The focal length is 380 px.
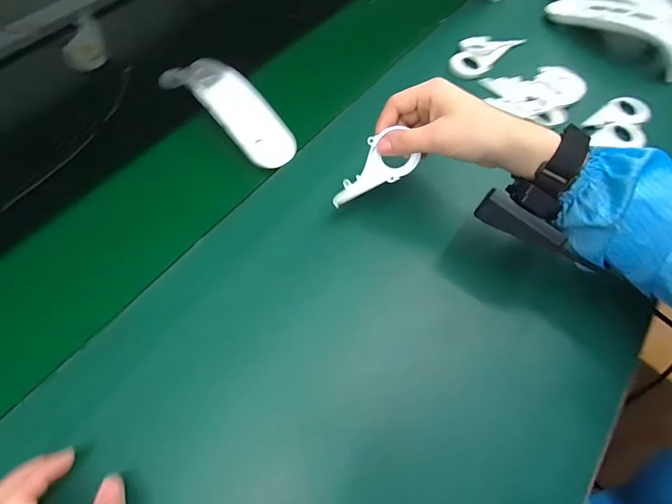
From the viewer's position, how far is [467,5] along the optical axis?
0.575 m

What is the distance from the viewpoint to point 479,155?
310 mm

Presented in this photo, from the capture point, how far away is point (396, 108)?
326mm

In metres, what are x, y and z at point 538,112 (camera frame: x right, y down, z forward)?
(0.255, -0.177, 0.465)

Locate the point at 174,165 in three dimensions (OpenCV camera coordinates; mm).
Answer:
(-198, -108, 458)

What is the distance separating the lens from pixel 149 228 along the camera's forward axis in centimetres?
44.1

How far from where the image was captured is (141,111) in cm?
122.1

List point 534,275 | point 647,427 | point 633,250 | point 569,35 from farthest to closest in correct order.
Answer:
1. point 569,35
2. point 647,427
3. point 534,275
4. point 633,250

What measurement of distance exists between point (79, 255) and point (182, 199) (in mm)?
126

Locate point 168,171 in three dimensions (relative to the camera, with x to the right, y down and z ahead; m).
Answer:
(-0.204, -0.100, 0.454)

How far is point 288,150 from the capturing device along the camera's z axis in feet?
1.418

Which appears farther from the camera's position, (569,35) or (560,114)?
(569,35)

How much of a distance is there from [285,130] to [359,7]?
19.94 inches

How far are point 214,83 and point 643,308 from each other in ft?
1.636

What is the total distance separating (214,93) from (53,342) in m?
0.307

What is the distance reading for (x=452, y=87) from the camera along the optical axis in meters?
0.306

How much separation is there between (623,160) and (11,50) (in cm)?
72.0

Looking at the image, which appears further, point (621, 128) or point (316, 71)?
point (316, 71)

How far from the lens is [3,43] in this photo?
492 mm

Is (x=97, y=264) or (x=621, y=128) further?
(x=621, y=128)

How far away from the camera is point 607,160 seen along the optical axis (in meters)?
0.283

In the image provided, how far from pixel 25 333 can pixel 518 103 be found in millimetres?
608

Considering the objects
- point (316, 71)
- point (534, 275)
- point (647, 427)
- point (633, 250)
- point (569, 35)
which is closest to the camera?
point (633, 250)
